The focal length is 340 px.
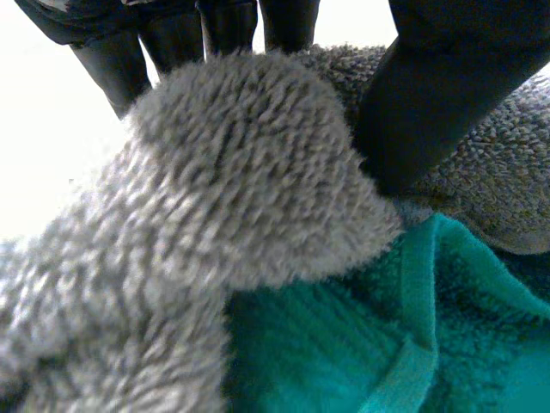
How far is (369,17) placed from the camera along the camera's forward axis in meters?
0.783

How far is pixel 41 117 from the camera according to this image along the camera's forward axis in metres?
0.675

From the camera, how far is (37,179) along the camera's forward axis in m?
0.644

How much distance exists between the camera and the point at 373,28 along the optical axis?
2.546 ft

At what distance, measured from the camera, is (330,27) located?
2.530 ft
